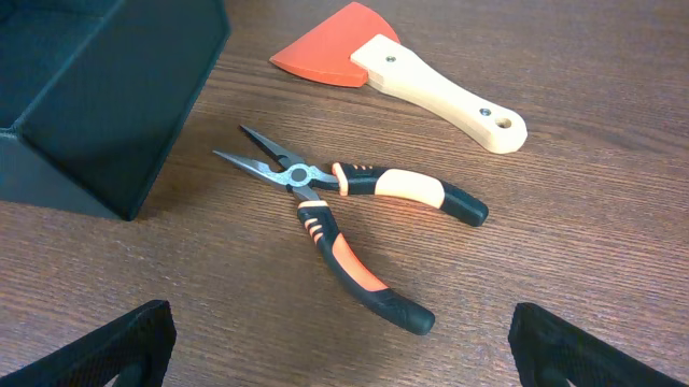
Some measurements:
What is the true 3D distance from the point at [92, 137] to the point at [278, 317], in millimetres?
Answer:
130
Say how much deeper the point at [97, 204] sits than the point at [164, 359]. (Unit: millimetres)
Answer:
98
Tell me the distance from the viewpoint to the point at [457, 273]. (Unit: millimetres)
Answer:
187
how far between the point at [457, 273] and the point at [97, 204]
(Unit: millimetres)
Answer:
198
